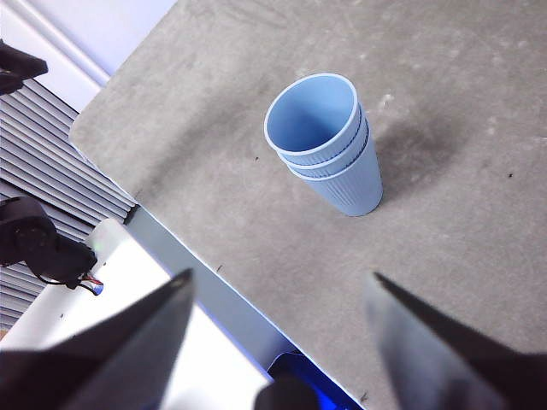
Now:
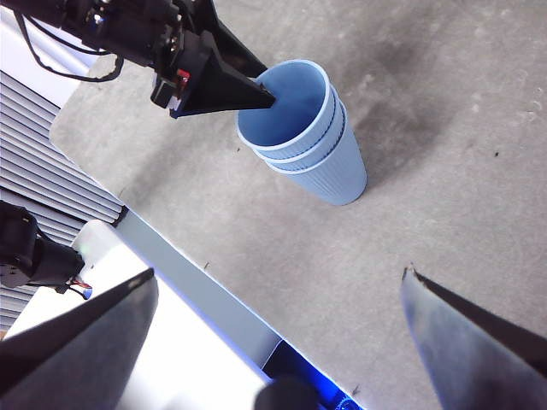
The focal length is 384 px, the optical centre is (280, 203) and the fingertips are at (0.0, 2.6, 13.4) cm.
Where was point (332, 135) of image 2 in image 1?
[356, 145]
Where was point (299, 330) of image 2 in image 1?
[309, 335]
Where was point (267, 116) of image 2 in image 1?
[295, 124]
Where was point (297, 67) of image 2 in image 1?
[327, 80]
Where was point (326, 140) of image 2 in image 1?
[351, 150]
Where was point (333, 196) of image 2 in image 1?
[350, 205]
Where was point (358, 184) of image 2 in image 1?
[374, 196]
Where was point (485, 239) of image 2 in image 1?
[497, 256]
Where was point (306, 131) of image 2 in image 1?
[333, 140]
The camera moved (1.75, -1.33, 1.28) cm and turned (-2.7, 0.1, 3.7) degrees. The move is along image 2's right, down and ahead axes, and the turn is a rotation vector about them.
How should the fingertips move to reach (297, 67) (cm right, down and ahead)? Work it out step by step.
Same point in image 1: (327, 80)
Lens distortion: small
Corrected for the turn = (327, 80) rotated by (2.7, -0.1, -3.7) degrees = (318, 57)
Parallax in x = 318 - 297 = 21 px
Pixels from centre = 318 - 280 = 38 px
Depth = (focal length * move right - pixels from centre * move ahead) / parallax = (384 * 1.75 - 38 * 1.28) / 21 = (672 - 48.64) / 21 = 623.36 / 21 = 29.7 cm
Right of the camera = (x - centre x) * depth / focal length = (297 - 280) * 29.7 / 384 = 1.3 cm
Down from the camera = (y - centre y) * depth / focal length = (67 - 203) * 29.7 / 384 = -10.5 cm
From the fingertips = (right, down, depth) - fingertips = (1.3, -10.5, 29.7) - (0.0, 2.6, 13.4) = (1.3, -13.1, 16.3) cm
Between the fingers? no
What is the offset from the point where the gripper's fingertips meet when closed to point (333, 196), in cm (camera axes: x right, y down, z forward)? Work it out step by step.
Same point in image 1: (350, 205)
Lens distortion: small
Corrected for the turn = (350, 205) rotated by (2.7, -0.1, -3.7) degrees = (349, 182)
Parallax in x = 349 - 333 = 16 px
Pixels from centre = 349 - 280 = 69 px
Depth = (focal length * move right - pixels from centre * move ahead) / parallax = (384 * 1.75 - 69 * 1.28) / 16 = (672 - 88.32) / 16 = 583.68 / 16 = 36.5 cm
Right of the camera = (x - centre x) * depth / focal length = (333 - 280) * 36.5 / 384 = 5.0 cm
Down from the camera = (y - centre y) * depth / focal length = (196 - 203) * 36.5 / 384 = -0.7 cm
From the fingertips = (right, down, depth) - fingertips = (5.0, -0.7, 36.5) - (0.0, 2.6, 13.4) = (5.0, -3.3, 23.1) cm
Between the fingers? no
